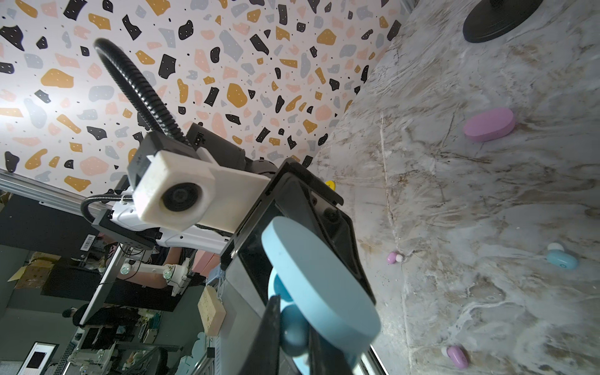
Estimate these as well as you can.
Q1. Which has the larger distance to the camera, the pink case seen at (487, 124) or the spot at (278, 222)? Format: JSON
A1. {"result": "pink case seen at (487, 124)"}

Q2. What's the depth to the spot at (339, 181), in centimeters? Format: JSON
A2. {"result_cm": 57.5}

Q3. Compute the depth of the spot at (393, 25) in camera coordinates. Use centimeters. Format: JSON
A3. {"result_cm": 69.1}

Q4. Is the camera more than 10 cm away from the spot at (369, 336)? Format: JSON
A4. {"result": false}

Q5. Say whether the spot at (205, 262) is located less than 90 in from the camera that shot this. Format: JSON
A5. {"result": true}

